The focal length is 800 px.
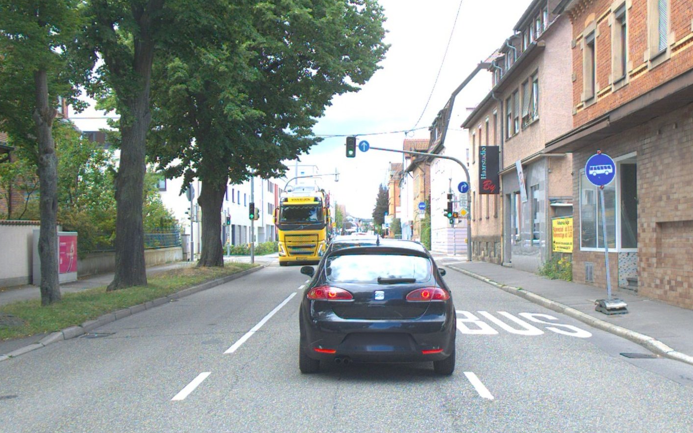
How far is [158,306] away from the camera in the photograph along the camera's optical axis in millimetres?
18700

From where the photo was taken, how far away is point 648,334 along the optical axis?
38.6ft

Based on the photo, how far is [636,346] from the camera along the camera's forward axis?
1141 cm

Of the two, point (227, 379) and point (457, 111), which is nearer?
point (227, 379)

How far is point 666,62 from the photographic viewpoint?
15997mm

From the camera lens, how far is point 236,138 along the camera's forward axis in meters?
29.3

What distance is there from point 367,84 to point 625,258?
1633 cm

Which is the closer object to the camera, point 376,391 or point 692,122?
point 376,391

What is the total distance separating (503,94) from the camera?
3422 cm

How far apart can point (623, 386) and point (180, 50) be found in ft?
51.4

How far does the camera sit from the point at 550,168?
26461mm

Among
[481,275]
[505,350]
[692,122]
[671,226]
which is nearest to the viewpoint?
[505,350]

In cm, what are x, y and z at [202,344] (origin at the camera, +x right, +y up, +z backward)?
(-208, -177, -1160)

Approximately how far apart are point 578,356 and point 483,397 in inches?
123

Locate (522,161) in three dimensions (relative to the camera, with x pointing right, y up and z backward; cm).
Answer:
(649, 193, -2917)

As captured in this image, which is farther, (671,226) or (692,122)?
(671,226)

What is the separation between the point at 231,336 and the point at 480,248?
3006 centimetres

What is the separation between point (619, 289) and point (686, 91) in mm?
6766

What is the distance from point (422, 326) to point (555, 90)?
2012 cm

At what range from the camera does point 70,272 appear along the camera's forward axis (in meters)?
25.4

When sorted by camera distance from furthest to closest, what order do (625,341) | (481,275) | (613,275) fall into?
(481,275) → (613,275) → (625,341)

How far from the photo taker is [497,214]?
36564 mm

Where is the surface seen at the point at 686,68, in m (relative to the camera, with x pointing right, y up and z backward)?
(6.52, 2.71, -15.05)
